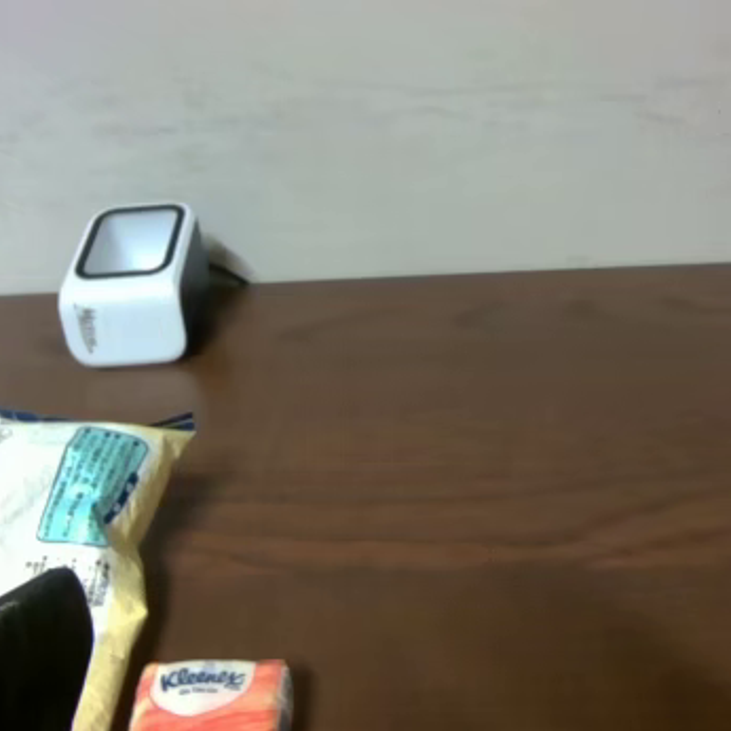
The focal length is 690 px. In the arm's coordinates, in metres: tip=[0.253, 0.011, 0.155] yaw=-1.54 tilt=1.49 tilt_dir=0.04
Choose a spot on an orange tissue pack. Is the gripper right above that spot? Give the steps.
Orange tissue pack: at (210, 704)
Going straight down, the gripper lands: below the image
Gap right in the image ≈ -0.081 m
Gap up in the image ≈ 0.079 m
Image right, in the arm's axes = (cos(yaw), sin(yaw)) = (cos(-1.54), sin(-1.54)) = (0.031, -1.000)
Image up, in the arm's axes = (-sin(yaw), cos(yaw)) = (1.000, 0.031)
Move = gap right * image right + gap up * image up = -0.081 * (0.031, -1.000) + 0.079 * (1.000, 0.031) = (0.076, 0.083) m
Target = tip + move = (0.253, 0.011) + (0.076, 0.083) = (0.329, 0.094) m
Length of the move = sqrt(0.076^2 + 0.083^2) = 0.113 m
Lined up (within 0.02 m)? 0.113 >= 0.02, so no
